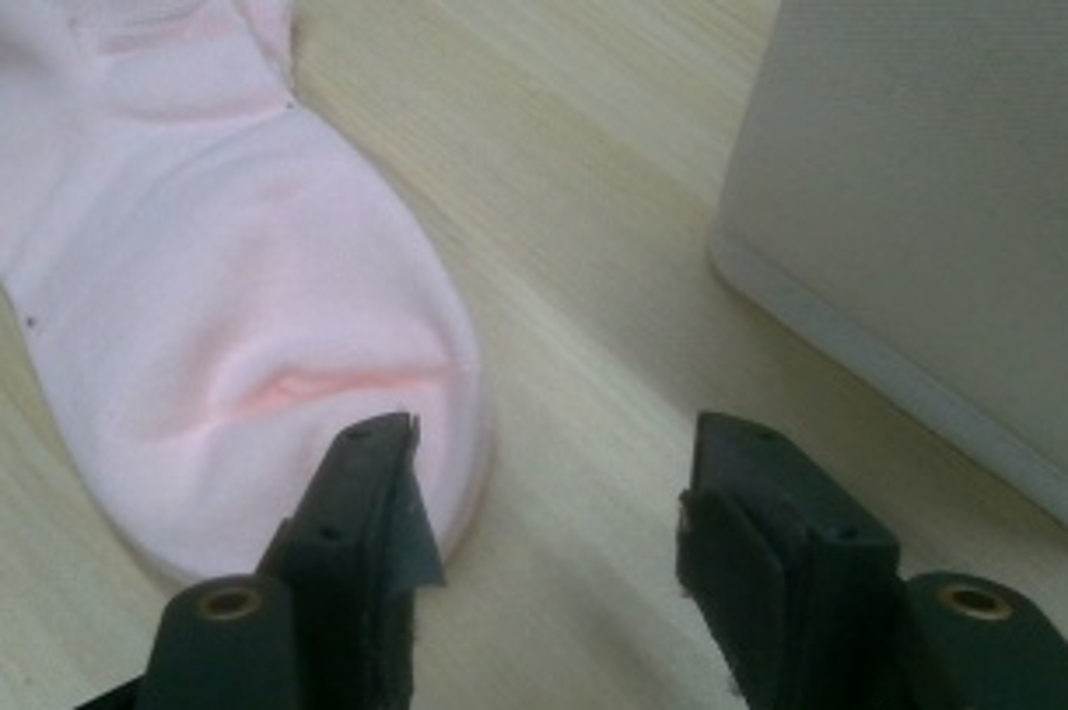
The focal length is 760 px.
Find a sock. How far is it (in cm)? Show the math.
Location: (208, 253)
Edges: (28, 352), (361, 159)
Span in pixels = √((361 - 28)² + (352 - 159)²) = 385 px
Actual span ≈ 8.3 cm
Distance from the camera = focal length × actual span / span in pixels = 760 × 8.3 / 385 = 16.4 cm
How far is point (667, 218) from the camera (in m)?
0.17
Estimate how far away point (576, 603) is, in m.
0.14
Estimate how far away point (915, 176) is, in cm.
11.2
